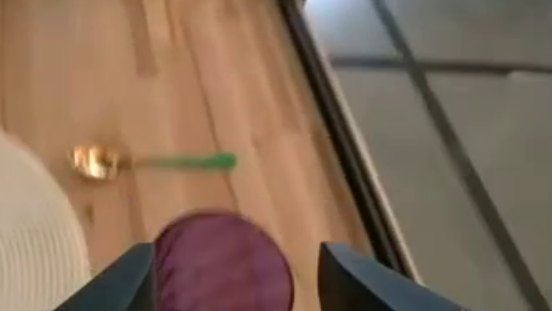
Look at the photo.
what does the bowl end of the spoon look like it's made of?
shiny metal
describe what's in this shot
A blurry view of a green-handled spoon, a round purple item and part of a pale round ribbed item, with dark gripper fingers at the bottom edge and grey tiles off to the right.
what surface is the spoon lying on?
a wooden tabletop
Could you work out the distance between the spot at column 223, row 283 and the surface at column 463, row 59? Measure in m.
approximately 2.27 m
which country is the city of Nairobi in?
Kenya
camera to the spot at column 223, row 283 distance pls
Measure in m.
approximately 0.32 m
